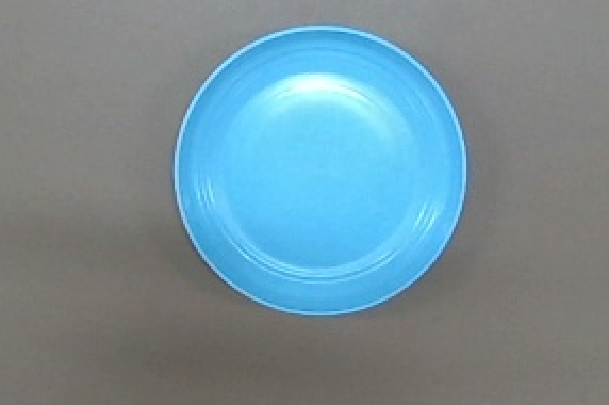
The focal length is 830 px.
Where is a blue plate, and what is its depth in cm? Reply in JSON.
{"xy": [320, 148], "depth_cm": 57.4}
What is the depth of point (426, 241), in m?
0.571
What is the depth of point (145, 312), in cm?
59.8
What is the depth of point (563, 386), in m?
0.608
